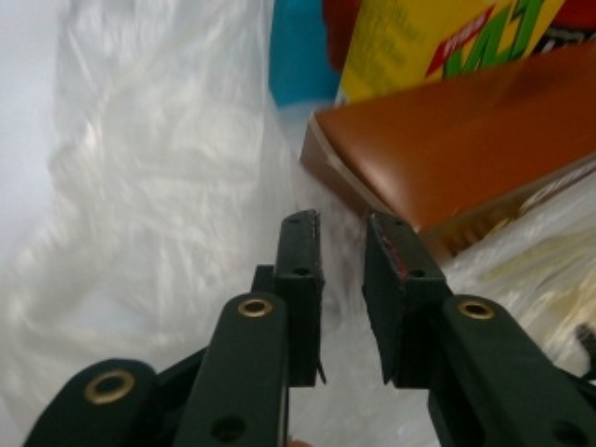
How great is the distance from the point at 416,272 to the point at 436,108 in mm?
60

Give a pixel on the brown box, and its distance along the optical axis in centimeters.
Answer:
(507, 121), 13.0 centimeters

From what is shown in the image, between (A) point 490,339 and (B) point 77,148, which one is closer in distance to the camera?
(A) point 490,339

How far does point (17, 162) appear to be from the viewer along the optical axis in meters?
0.158

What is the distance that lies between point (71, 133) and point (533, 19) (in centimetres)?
18.6

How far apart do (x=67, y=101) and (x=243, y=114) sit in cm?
7.7

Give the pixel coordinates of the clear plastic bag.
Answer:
(151, 231)

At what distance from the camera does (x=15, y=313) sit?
124 mm

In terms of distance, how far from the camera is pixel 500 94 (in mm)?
139

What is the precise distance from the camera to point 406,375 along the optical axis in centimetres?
7.5

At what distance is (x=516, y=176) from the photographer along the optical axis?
0.103m

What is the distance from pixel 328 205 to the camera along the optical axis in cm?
11.0

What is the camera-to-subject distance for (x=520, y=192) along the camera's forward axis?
10.6cm

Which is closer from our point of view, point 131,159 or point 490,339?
point 490,339

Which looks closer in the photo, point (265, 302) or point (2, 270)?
point (265, 302)

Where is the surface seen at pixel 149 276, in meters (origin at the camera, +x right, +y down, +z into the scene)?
(-0.046, 0.017, 0.127)

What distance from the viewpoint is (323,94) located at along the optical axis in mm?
199

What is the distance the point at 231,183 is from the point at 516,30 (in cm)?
12.2

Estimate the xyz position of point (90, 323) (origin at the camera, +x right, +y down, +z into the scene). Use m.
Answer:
(-0.057, 0.027, 0.111)
